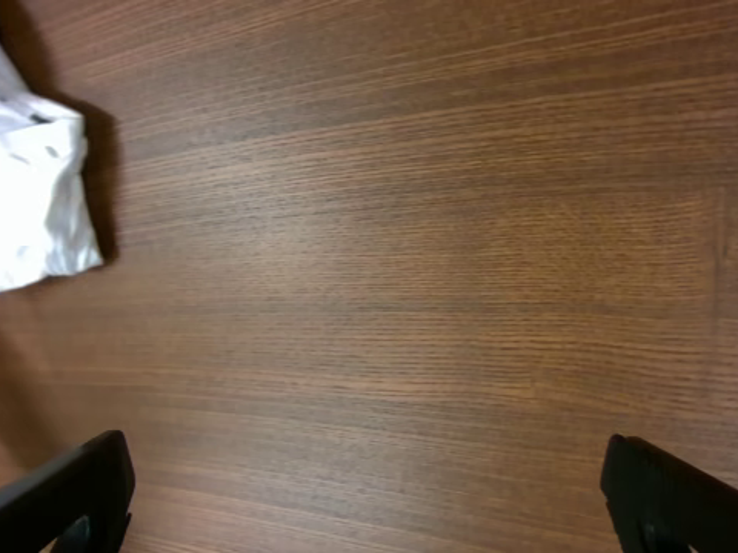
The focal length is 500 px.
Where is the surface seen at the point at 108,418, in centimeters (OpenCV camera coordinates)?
(-19.4, 10.6, 37.4)

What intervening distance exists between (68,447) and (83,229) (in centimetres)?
18.5

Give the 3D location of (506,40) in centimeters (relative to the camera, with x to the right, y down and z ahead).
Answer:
(6.2, -10.6, 22.1)

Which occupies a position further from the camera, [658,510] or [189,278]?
[189,278]

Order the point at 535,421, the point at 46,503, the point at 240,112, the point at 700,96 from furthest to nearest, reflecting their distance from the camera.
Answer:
1. the point at 240,112
2. the point at 535,421
3. the point at 700,96
4. the point at 46,503

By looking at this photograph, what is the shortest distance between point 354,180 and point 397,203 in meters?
0.03

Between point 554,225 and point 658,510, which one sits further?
point 554,225

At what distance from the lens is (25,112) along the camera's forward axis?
32.0 cm

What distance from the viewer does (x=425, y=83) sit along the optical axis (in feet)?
0.78

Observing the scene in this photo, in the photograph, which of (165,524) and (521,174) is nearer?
(521,174)

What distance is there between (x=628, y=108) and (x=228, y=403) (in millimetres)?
279

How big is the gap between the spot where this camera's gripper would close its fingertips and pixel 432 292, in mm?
167

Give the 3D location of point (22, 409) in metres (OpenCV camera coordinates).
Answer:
(-0.286, 0.110, 0.413)

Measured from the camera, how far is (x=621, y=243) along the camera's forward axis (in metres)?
0.22

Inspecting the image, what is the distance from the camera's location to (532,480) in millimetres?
256

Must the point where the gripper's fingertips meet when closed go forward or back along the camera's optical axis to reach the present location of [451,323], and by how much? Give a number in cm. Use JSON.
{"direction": "forward", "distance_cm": 16.2}

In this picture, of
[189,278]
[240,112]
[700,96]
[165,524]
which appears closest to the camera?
[700,96]

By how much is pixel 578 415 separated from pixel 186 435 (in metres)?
0.26

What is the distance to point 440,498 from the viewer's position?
279 millimetres

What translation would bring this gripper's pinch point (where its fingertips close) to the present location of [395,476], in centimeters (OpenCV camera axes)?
(1.4, 8.1, 19.3)

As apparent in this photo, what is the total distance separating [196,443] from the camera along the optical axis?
344 millimetres

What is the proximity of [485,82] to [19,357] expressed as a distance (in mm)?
406

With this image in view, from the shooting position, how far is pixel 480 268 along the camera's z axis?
0.24 meters

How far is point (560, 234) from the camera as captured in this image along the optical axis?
0.23 m

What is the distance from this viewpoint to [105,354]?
36.1 centimetres

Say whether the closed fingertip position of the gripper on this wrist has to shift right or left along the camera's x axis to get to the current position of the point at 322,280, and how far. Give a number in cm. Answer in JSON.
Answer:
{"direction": "left", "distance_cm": 2.8}

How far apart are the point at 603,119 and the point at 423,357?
0.14m
